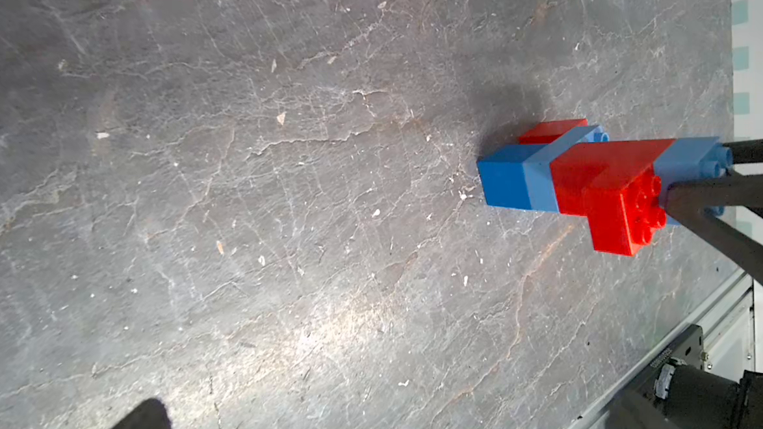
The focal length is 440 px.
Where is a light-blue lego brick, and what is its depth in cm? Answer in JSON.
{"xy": [698, 157], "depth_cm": 21.3}
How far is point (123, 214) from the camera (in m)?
0.179
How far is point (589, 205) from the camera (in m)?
0.230
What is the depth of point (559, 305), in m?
0.367
